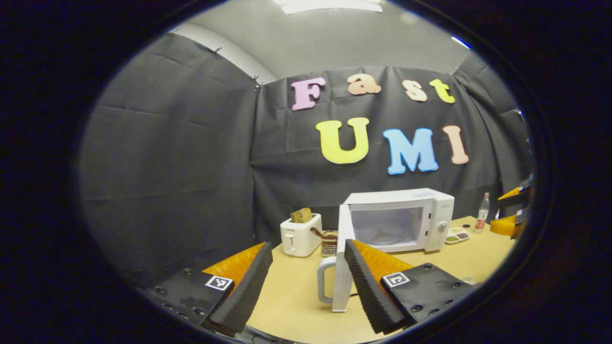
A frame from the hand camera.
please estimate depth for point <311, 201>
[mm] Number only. 969
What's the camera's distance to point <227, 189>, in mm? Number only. 842
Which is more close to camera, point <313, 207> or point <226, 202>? point <226, 202>
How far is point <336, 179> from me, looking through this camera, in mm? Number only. 933
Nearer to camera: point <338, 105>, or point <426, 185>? point <426, 185>
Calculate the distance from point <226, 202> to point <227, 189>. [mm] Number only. 93
